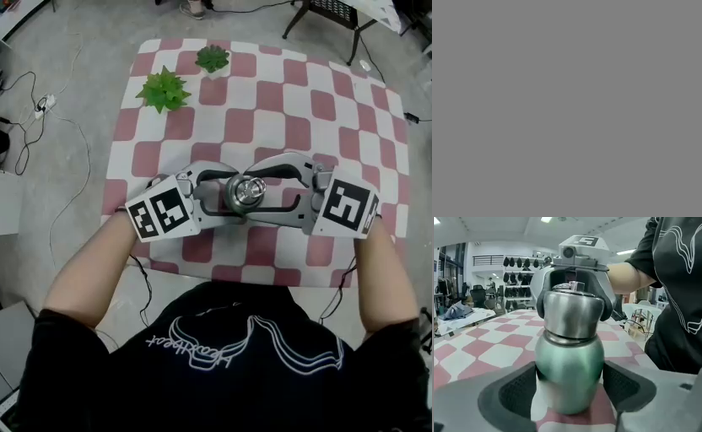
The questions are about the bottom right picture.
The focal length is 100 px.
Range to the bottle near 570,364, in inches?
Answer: It's about 2.7 in away.
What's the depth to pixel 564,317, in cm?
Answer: I'd say 7.1 cm.
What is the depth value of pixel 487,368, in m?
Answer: Its depth is about 0.147 m.
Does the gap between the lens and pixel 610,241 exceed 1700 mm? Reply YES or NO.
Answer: YES.
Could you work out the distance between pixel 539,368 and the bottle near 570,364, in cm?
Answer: It comes to 3.0 cm.
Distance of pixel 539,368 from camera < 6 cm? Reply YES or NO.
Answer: NO.
